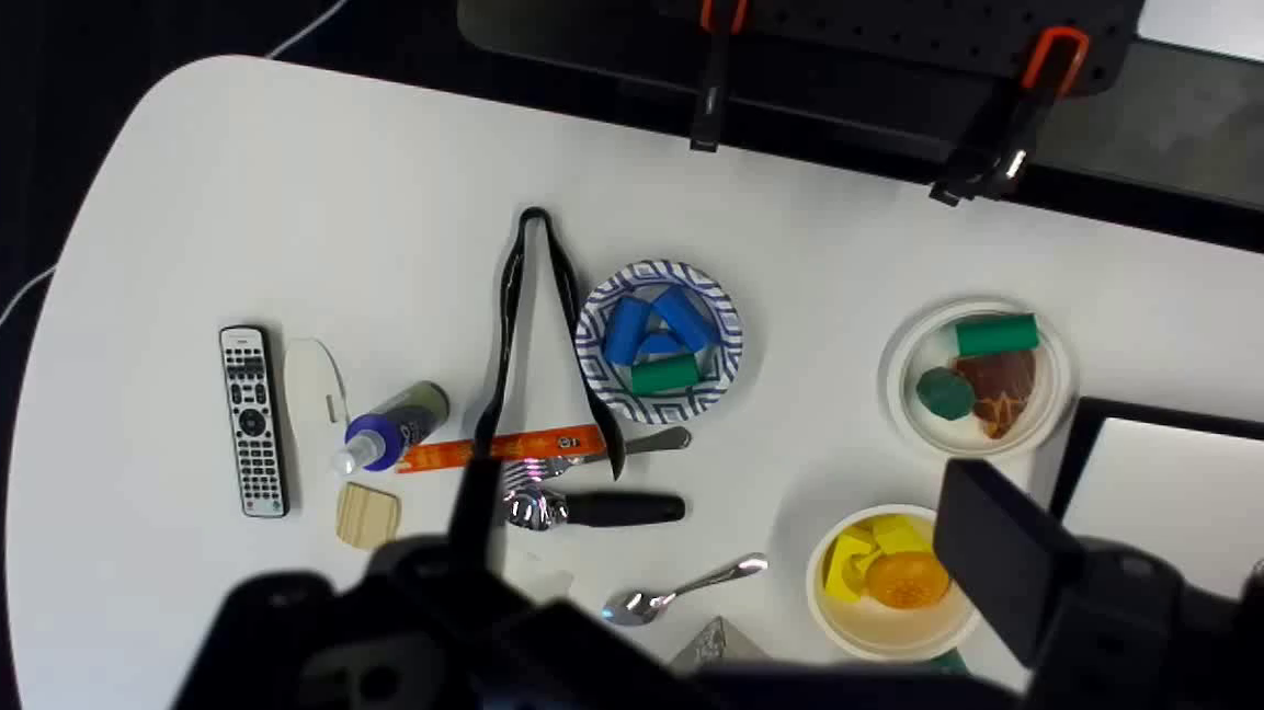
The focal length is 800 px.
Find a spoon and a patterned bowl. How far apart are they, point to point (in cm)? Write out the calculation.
Spoon: at (633, 606), depth ≈ 81.8 cm
Patterned bowl: at (657, 409), depth ≈ 75.3 cm
Difference across the image ≈ 20.3 cm
Depth difference = 81.8 - 75.3 = 6.5 cm
Total distance = √(difference across the image² + depth difference²) = √(20.3² + 6.5²) = 21.3 cm
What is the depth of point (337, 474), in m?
0.86
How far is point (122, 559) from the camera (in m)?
0.93
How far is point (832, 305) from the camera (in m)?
0.73
